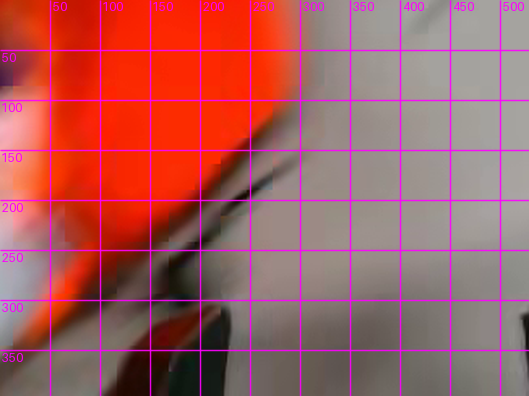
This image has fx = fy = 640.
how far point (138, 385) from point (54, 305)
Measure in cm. Going straight from point (138, 385) to point (54, 305) covers 10.1 centimetres.
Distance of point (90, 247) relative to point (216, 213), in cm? Measured in 3D, the distance from point (216, 213) to point (90, 247) is 4.9 centimetres.
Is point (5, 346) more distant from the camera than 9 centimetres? Yes.
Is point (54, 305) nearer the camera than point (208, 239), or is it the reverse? From the camera's viewpoint, the closer of point (54, 305) and point (208, 239) is point (54, 305).
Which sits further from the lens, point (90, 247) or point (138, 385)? Ranking point (138, 385) and point (90, 247) by depth, the farther comes out as point (90, 247).
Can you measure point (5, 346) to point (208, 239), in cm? The segment joining point (5, 346) and point (208, 239) has a length of 6.6 centimetres.
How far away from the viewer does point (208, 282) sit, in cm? From the lens, point (208, 282) is about 18.6 centimetres away.
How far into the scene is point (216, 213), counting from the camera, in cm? The distance from the camera to point (216, 213) is 20.6 centimetres.
